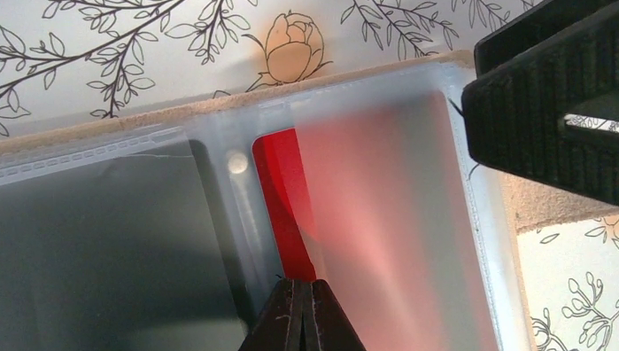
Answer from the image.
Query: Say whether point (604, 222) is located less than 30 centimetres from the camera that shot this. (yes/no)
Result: Yes.
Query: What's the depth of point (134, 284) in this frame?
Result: 7.7 centimetres.
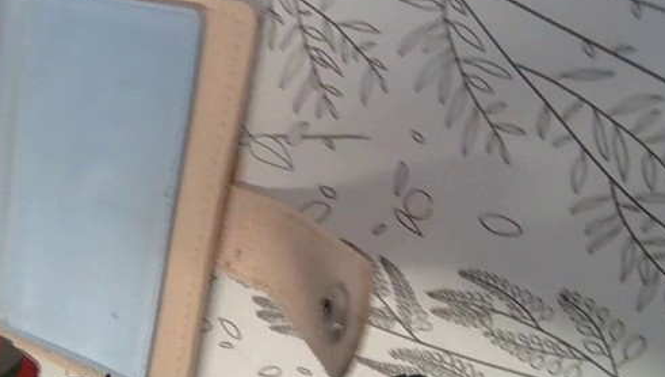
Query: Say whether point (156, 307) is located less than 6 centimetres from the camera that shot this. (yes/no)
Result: No.
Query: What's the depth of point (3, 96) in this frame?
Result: 14.5 centimetres.
